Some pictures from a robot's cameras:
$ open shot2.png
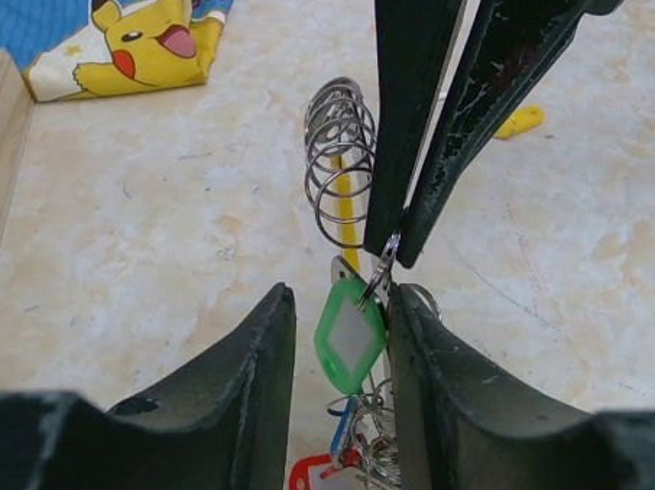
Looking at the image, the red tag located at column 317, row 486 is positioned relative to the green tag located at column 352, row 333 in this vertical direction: down.
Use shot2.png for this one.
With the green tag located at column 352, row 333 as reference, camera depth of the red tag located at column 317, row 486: farther.
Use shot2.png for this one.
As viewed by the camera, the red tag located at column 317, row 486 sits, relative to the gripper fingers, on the left.
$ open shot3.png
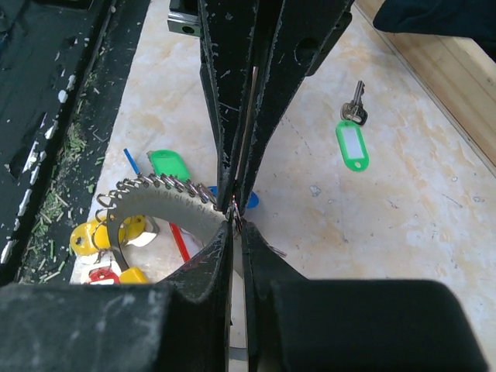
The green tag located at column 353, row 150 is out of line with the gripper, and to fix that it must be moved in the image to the left.
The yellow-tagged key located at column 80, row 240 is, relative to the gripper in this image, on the left.
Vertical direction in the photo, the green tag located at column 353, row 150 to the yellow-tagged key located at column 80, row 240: down.
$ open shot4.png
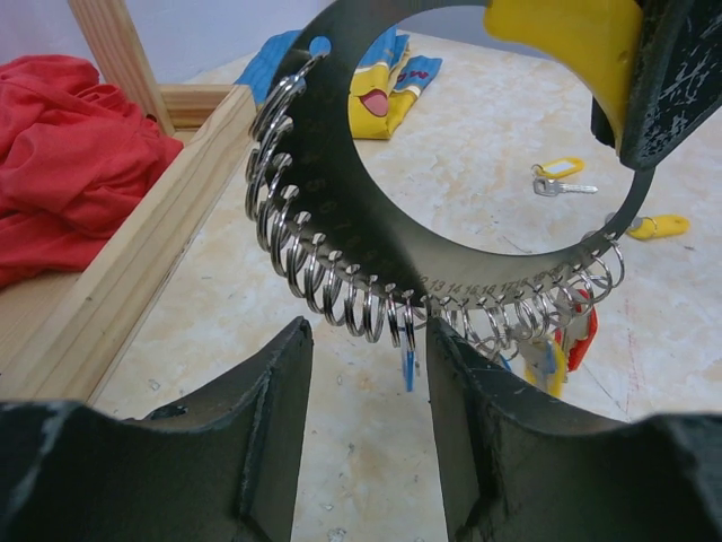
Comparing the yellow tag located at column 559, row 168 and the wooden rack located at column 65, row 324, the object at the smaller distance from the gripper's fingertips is the wooden rack.
